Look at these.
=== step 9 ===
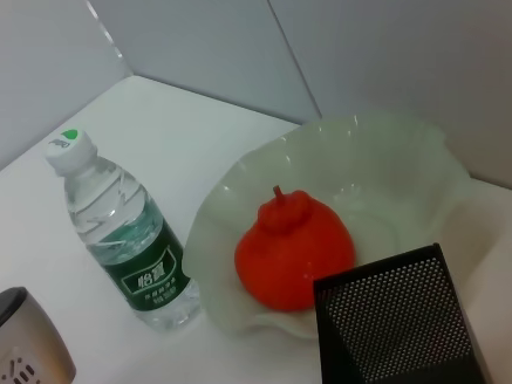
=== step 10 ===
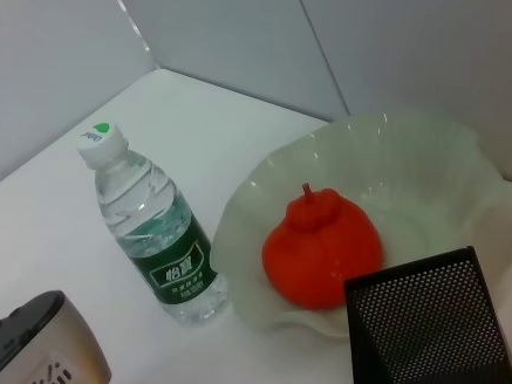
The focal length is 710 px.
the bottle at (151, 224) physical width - 6 cm
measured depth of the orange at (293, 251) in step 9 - 50 cm
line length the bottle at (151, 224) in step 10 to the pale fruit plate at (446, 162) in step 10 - 22 cm
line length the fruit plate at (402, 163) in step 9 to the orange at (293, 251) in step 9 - 12 cm
